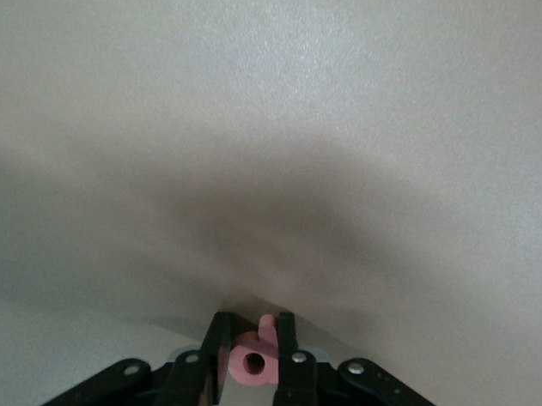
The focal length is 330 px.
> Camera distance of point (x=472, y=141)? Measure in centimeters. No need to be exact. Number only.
13
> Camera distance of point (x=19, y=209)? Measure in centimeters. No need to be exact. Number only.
15
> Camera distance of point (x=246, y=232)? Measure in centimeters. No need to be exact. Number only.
14
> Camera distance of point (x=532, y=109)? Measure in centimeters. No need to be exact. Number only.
13
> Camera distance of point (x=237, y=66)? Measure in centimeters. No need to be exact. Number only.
13
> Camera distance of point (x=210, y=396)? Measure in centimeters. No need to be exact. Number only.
12
